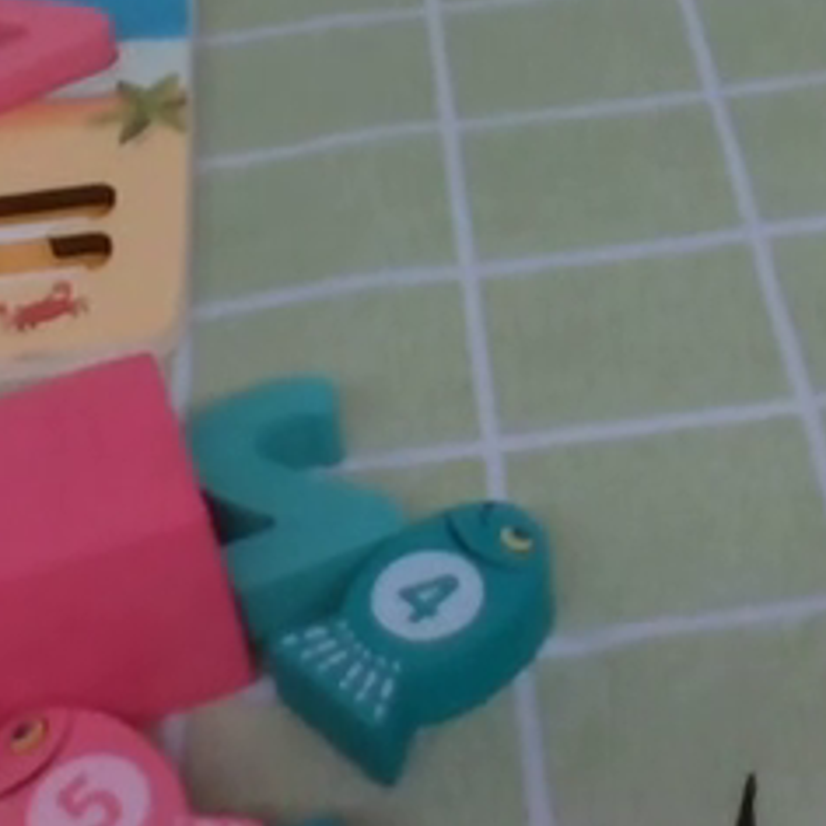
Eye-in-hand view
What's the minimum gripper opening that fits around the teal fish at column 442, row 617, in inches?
0.8 in
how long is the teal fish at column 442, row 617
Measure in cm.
3.4 cm
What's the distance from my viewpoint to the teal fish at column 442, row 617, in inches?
8.8 in
